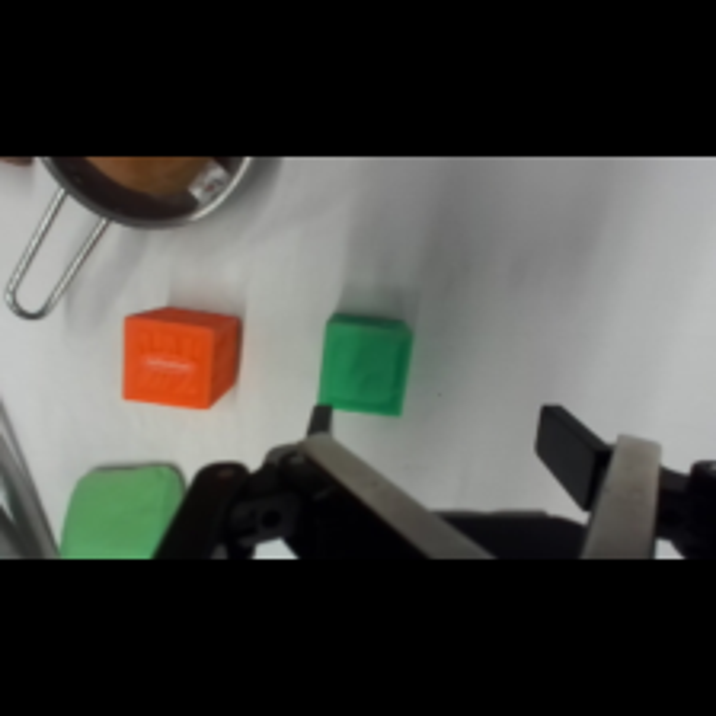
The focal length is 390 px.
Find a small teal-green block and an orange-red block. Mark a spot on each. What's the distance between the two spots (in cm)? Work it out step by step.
Small teal-green block: pixel (369, 362), depth ≈ 23.1 cm
Orange-red block: pixel (180, 356), depth ≈ 23.2 cm
Offset in the image plane ≈ 11.3 cm
Depth offset = 23.2 − 23.1 = 0.1 cm
Total distance = √(offset in the image plane² + depth offset²) = √(11.3² + 0.1²) = 11.3 cm
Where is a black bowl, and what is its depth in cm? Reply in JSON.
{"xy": [145, 180], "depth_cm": 23.2}
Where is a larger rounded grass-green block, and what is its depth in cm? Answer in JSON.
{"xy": [119, 509], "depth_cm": 28.0}
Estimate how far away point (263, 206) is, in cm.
26.3
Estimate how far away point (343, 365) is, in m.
0.232
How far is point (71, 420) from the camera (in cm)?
29.8
